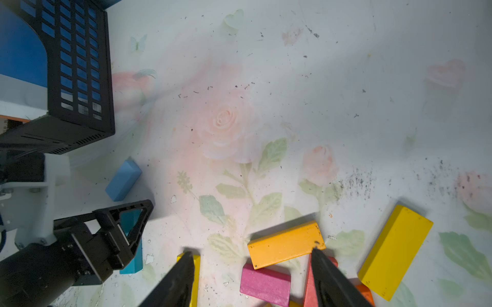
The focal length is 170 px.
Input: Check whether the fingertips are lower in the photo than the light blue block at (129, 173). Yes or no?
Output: Yes
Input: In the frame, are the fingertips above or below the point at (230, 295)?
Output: Above
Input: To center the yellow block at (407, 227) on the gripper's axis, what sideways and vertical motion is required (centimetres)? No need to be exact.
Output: Right 16 cm, then down 6 cm
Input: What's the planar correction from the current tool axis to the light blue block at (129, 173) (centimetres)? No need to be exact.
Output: Left 20 cm, then down 6 cm
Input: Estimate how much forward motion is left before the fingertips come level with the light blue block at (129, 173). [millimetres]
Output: ~177 mm
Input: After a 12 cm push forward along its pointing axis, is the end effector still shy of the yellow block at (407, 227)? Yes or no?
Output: No
